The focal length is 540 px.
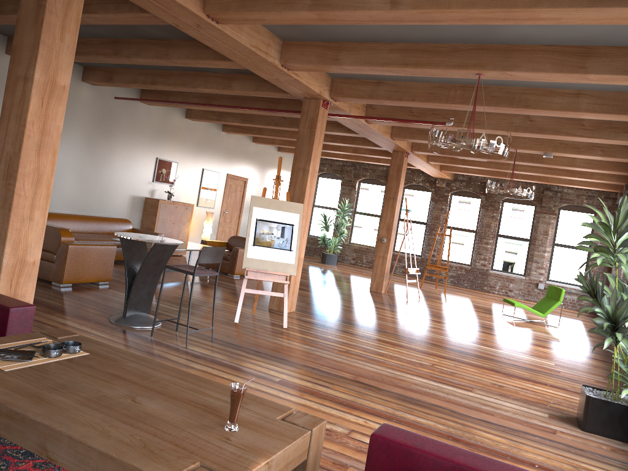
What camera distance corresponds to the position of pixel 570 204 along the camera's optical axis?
14614 mm

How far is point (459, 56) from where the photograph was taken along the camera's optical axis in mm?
5447

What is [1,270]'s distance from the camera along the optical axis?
372 centimetres

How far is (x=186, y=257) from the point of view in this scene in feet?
40.5

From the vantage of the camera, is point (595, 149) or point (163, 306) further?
point (595, 149)

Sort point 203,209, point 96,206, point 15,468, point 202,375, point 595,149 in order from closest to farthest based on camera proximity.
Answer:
1. point 15,468
2. point 202,375
3. point 595,149
4. point 96,206
5. point 203,209

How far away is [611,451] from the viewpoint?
4.30 metres

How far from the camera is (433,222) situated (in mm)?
16158

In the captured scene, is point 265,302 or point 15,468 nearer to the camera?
point 15,468

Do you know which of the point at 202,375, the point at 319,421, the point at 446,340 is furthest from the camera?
the point at 446,340

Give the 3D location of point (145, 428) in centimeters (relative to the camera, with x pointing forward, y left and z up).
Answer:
(208, 65, -84)

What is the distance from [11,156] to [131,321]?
7.94 ft

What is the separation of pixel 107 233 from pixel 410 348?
21.0 feet

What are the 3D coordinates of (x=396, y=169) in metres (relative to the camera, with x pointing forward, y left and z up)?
(11.74, -1.78, 0.88)

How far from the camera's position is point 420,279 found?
53.1 ft

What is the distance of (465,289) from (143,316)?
459 inches

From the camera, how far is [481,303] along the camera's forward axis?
507 inches

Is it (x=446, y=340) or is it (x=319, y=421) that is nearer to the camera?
(x=319, y=421)

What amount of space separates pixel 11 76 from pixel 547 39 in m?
4.46

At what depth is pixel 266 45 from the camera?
6.03 metres

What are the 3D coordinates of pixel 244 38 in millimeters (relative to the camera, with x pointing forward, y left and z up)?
(5646, 723, 1782)

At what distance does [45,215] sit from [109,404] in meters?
2.18

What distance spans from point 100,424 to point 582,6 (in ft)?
12.3
